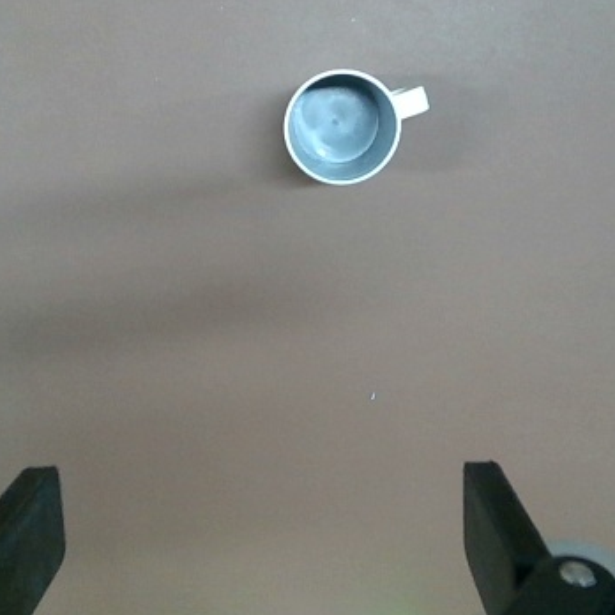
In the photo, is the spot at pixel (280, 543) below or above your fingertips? In the photo, the spot at pixel (280, 543) is below the fingertips.
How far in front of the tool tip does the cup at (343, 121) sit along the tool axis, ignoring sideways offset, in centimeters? The cup at (343, 121): 42.9 cm.
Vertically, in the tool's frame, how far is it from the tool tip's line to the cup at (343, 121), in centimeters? Offset is 9.9 cm up.
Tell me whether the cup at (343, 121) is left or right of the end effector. Confirmed: right.
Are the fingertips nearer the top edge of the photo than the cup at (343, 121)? No.
